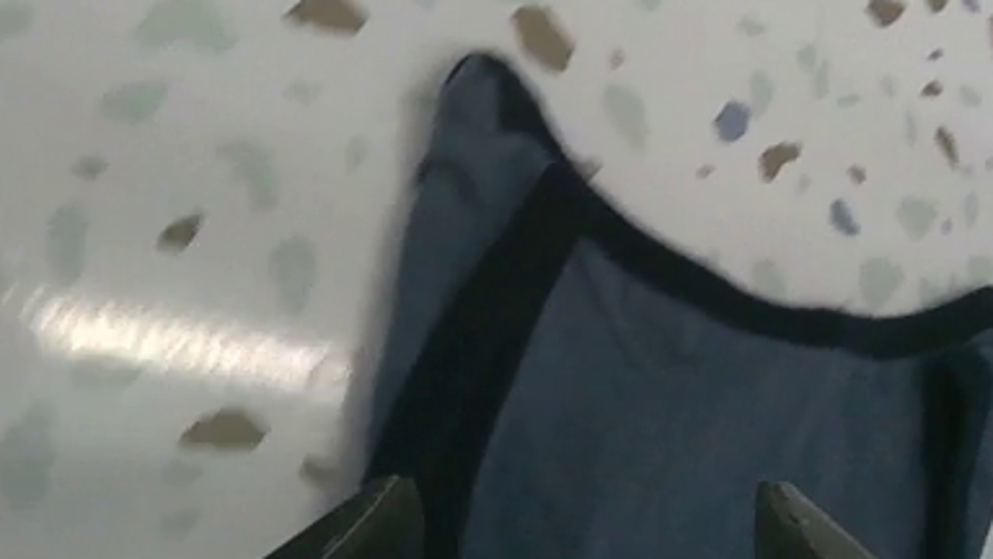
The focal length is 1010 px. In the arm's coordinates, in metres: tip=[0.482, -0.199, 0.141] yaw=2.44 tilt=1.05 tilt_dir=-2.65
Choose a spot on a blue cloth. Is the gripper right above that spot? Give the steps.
Blue cloth: pixel (590, 399)
Spot straight below the gripper: (328, 470)
Error right in the image: about 0.073 m
Error up in the image: about 0.019 m
Image right, in the arm's axes = (cos(yaw), sin(yaw)) = (cos(2.44), sin(2.44)) = (-0.764, 0.645)
Image up, in the arm's axes = (-sin(yaw), cos(yaw)) = (-0.645, -0.764)
Move = error right * image right + error up * image up = 0.073 * (-0.764, 0.645) + 0.019 * (-0.645, -0.764) = (-0.068, 0.033) m
Goal = tip + move = (0.482, -0.199) + (-0.068, 0.033) = (0.414, -0.166) m
Length of the move = sqrt((-0.068)^2 + 0.033^2) = 0.076 m
Lined up (within 0.02 m)? 0.076 >= 0.02, so no
